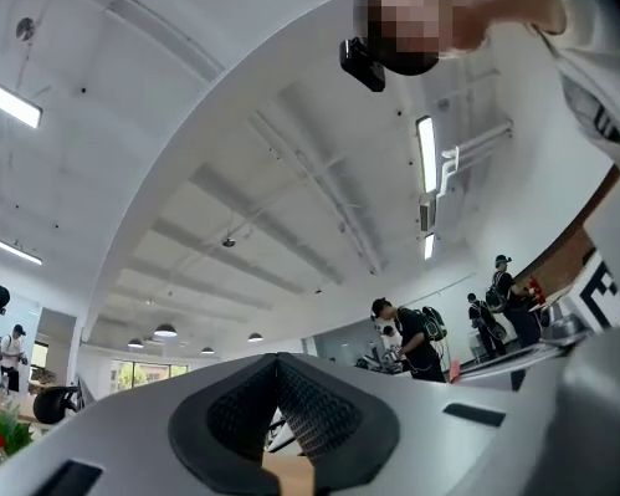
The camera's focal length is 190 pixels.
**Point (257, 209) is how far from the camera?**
3.17 m.

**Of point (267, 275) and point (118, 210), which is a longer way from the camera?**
Point (267, 275).

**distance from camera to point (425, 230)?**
3.37 m.

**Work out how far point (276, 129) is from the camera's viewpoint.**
1.98 m.

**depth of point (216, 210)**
3.03 m.

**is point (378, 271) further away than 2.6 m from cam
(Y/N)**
Y.

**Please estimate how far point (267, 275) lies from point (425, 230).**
3.91 m.

